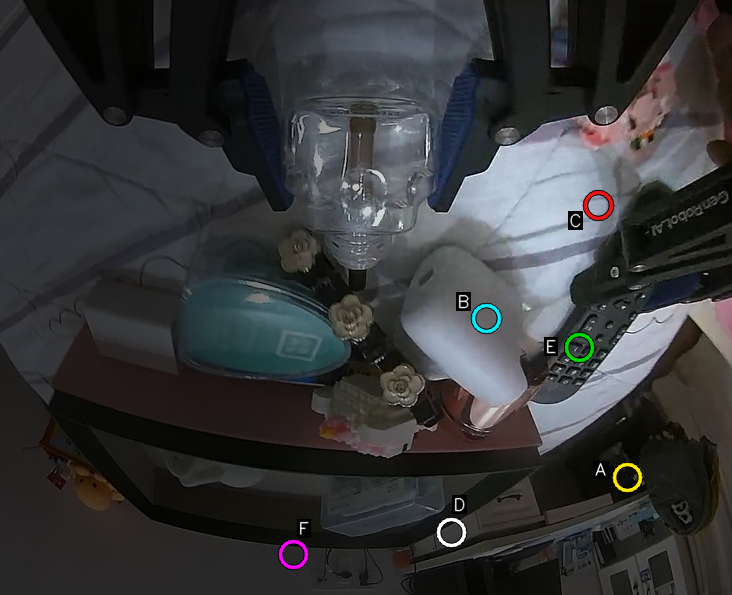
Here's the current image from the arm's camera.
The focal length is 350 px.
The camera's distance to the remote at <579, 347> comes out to 171mm.
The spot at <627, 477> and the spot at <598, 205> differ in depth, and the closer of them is the spot at <598, 205>.
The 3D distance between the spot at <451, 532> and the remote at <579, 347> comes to 1127mm.
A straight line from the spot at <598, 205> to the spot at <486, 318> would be 78mm long.
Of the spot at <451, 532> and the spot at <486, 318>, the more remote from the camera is the spot at <451, 532>.
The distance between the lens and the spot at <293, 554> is 1034mm.
